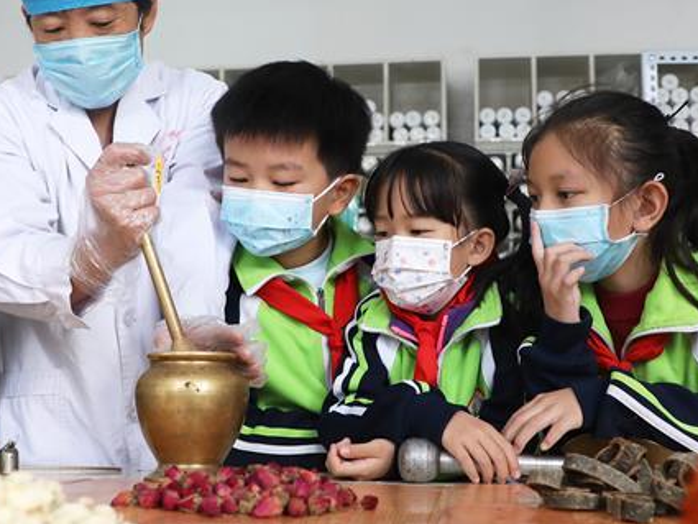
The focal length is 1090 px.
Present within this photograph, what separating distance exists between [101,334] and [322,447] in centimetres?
46

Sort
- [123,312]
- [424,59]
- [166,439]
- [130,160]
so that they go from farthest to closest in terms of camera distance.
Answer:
[424,59]
[123,312]
[130,160]
[166,439]

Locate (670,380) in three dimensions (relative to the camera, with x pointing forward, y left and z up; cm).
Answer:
(180, -53, -19)

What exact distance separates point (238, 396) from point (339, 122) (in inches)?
30.9

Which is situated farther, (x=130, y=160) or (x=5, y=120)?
(x=5, y=120)

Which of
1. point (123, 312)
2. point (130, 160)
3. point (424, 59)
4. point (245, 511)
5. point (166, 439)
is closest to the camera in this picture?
point (245, 511)

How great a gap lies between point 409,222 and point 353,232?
7.7 inches

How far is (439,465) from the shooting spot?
1.58 meters

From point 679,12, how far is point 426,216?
3233 millimetres

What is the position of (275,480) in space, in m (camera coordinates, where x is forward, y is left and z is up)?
(1.10, 0.07, -0.22)

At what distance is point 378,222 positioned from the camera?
193 centimetres

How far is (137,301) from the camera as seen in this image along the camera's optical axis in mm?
1970

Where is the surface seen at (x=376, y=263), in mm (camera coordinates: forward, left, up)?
(1889, -48, -3)

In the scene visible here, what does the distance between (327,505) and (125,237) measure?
71 centimetres

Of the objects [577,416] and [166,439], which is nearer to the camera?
[166,439]

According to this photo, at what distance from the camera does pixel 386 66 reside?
445 cm

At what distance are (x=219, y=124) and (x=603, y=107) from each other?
0.69 meters

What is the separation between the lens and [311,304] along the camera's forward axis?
1.95 metres

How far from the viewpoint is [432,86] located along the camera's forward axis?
4712 mm

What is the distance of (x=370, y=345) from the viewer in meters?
1.88

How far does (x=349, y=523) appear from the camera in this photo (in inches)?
39.6

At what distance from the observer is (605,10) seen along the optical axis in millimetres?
4720

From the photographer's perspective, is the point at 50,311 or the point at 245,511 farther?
the point at 50,311
